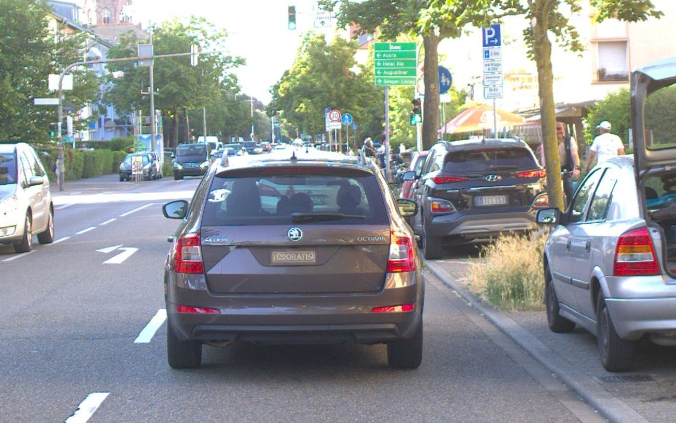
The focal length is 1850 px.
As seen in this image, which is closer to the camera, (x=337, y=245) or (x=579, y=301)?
(x=337, y=245)

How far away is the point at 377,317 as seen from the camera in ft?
37.4

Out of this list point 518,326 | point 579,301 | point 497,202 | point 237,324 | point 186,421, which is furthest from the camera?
point 497,202

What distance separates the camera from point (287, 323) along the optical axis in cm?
1134

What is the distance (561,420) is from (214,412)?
1.96m

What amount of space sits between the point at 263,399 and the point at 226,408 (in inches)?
20.7

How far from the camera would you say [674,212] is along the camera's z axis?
40.1 ft

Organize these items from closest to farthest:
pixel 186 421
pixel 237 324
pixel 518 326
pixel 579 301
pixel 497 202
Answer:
pixel 186 421
pixel 237 324
pixel 579 301
pixel 518 326
pixel 497 202

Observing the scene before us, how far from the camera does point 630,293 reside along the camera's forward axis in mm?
11698

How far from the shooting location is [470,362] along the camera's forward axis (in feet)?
43.1

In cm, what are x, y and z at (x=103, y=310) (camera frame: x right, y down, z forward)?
(-218, 91, 1719)

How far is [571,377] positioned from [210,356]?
241 cm

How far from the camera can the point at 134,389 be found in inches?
458

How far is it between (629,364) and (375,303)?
1793mm

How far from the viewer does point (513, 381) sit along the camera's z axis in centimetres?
1202

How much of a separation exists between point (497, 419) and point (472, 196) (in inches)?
556

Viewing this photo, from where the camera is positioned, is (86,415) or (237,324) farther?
(237,324)

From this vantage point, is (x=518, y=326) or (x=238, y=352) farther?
(x=518, y=326)

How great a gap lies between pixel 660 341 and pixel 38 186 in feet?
59.6

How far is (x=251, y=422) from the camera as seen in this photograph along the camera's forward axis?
34.2 ft

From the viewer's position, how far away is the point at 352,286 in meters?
11.4

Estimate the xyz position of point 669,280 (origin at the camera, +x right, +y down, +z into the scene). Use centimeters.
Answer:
(207, 43, 1163)

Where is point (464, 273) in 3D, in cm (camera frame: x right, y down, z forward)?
(149, 72, 2191)
